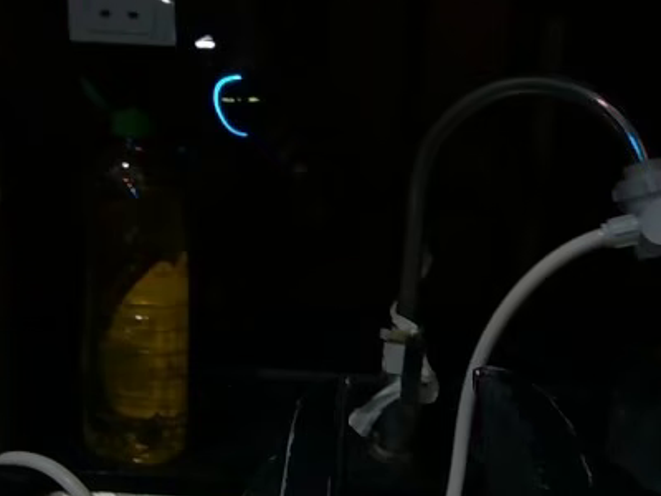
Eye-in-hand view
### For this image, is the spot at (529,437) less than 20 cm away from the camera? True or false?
True.

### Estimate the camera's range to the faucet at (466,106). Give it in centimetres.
44.9 cm from the camera.

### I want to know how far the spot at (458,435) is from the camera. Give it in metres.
0.452 m from the camera.

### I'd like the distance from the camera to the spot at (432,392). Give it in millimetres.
Approximately 455 mm.

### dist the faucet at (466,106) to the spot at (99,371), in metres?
~0.326 m

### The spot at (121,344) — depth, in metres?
Somewhere near 0.497 m.

